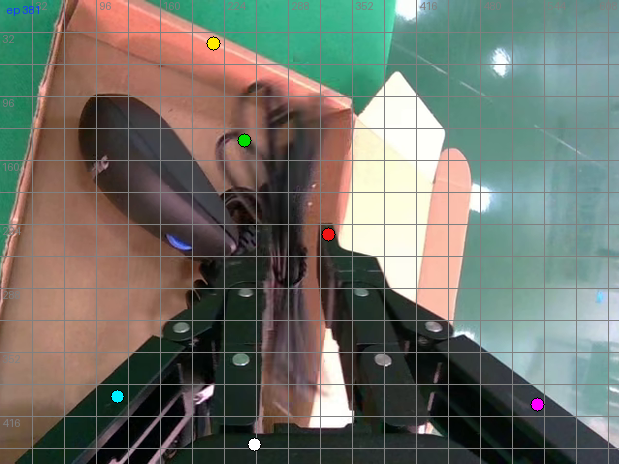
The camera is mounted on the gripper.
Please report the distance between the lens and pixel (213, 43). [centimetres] 22.4cm
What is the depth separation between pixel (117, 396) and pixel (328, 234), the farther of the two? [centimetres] 7.0cm
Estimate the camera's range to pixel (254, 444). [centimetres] 6.2cm
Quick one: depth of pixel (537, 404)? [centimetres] 8.0cm
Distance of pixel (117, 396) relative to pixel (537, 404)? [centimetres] 7.7cm
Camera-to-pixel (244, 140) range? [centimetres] 27.6cm
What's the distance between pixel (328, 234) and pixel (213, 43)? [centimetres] 14.2cm
